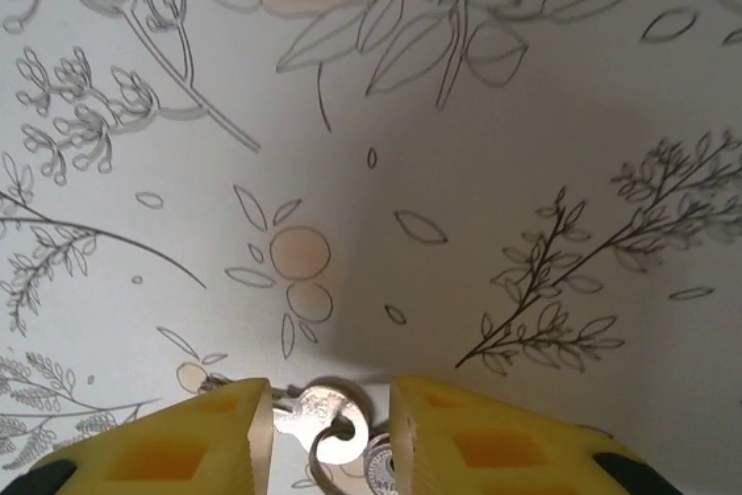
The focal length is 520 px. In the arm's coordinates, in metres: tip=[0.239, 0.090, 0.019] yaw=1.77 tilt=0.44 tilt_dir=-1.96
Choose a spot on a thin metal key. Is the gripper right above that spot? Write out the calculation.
Thin metal key: at (319, 406)
Spot straight below the gripper: (348, 373)
Error right in the image ≈ -0.006 m
Error up in the image ≈ -0.009 m
Image right, in the arm's axes = (cos(yaw), sin(yaw)) = (cos(1.77), sin(1.77)) = (-0.198, 0.980)
Image up, in the arm's axes = (-sin(yaw), cos(yaw)) = (-0.980, -0.198)
Move = error right * image right + error up * image up = -0.006 * (-0.198, 0.980) + (-0.009) * (-0.980, -0.198) = (0.010, -0.004) m
Target = tip + move = (0.239, 0.090) + (0.010, -0.004) = (0.249, 0.086) m
Distance to move = sqrt(0.010^2 + (-0.004)^2) = 0.011 m
Lined up (within 0.02 m)? 0.011 < 0.02, so yes
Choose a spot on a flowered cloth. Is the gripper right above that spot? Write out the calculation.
Flowered cloth: at (492, 152)
Spot straight below the gripper: (348, 373)
Error right in the image ≈ 0.025 m
Error up in the image ≈ 0.045 m
Image right, in the arm's axes = (cos(yaw), sin(yaw)) = (cos(1.77), sin(1.77)) = (-0.198, 0.980)
Image up, in the arm's axes = (-sin(yaw), cos(yaw)) = (-0.980, -0.198)
Move = error right * image right + error up * image up = 0.025 * (-0.198, 0.980) + 0.045 * (-0.980, -0.198) = (-0.049, 0.016) m
Target = tip + move = (0.239, 0.090) + (-0.049, 0.016) = (0.190, 0.106) m
Distance to move = sqrt((-0.049)^2 + 0.016^2) = 0.052 m
Lined up (within 0.02 m)? 0.052 >= 0.02, so no
